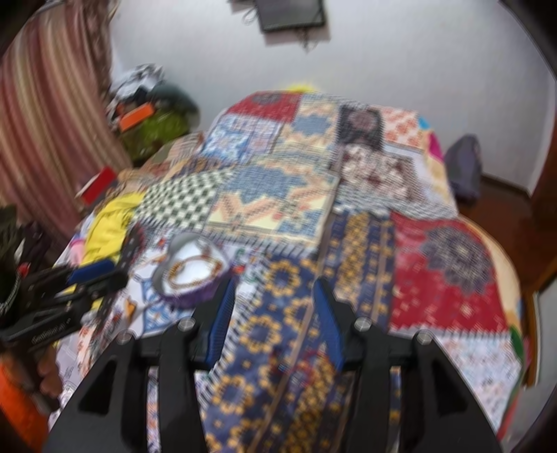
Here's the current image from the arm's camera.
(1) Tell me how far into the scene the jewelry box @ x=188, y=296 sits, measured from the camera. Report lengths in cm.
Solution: ~21.7 centimetres
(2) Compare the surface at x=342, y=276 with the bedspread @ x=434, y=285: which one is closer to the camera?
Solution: the bedspread @ x=434, y=285
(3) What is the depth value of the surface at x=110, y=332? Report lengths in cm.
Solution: ~20.9 centimetres
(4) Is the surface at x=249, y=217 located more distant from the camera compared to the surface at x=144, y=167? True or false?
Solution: false
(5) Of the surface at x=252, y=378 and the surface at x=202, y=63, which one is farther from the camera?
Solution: the surface at x=202, y=63
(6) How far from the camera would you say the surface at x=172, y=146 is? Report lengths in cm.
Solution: ~107.5 centimetres
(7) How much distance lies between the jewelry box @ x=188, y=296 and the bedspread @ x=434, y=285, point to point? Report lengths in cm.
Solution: ~26.0 centimetres
